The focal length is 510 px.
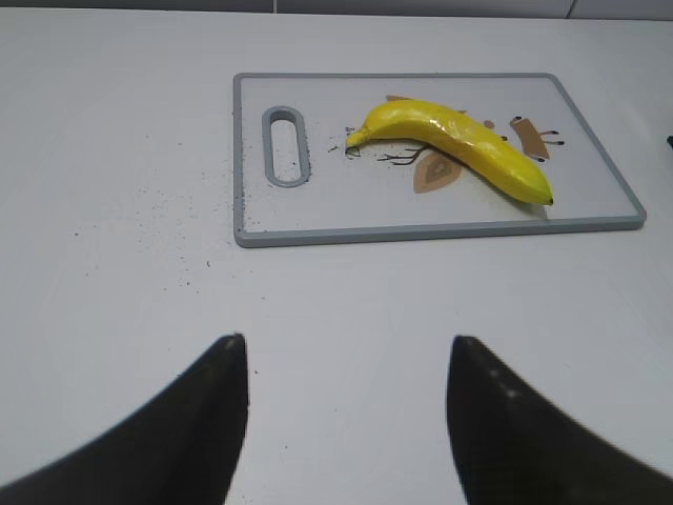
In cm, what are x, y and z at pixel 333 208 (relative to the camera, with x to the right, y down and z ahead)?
(-0.5, -2.5, 44.5)

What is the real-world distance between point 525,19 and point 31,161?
1.952 ft

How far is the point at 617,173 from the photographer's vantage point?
0.489 m

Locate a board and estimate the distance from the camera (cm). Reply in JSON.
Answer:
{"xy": [253, 158], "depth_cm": 48.0}

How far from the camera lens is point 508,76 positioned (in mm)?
583

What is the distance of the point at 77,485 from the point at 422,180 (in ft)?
1.412

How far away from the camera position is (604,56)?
0.625m

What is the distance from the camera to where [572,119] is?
540 millimetres

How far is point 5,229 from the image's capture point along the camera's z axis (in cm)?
41.9

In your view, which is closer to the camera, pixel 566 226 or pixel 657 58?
pixel 566 226

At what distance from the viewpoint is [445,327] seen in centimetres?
38.2

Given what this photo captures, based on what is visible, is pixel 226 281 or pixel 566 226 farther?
pixel 566 226

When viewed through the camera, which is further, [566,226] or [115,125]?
[115,125]

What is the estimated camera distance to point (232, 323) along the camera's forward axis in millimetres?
376

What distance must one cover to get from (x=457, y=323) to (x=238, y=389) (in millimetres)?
300

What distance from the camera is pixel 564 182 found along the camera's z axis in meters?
0.480

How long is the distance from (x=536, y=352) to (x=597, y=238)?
13.5 centimetres

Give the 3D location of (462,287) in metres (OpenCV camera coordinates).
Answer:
(0.096, 0.039, 0.406)
